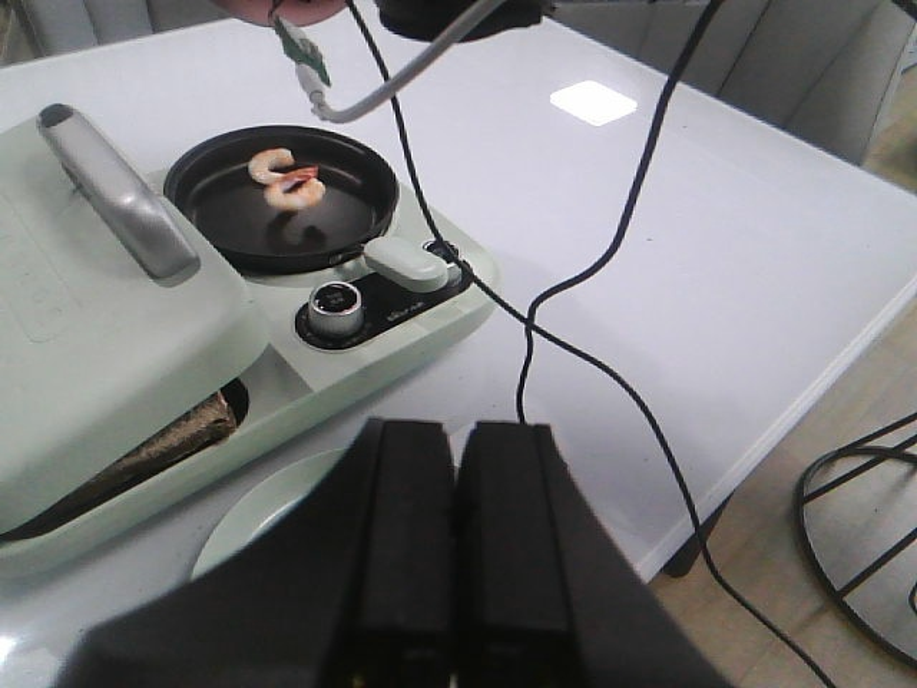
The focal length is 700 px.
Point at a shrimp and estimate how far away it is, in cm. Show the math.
Position in the image: (272, 158)
Endpoints: (250, 175), (291, 155)
Size in the image = sqrt((291 - 250)^2 + (175 - 155)^2) = 46 px
Real size: about 3.7 cm
Distance from the camera = focal length * real size / size in the image = 700 * 3.7 / 46 = 56.3 cm
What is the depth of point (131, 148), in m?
0.661
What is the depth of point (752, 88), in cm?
100.6
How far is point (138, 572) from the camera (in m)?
0.379
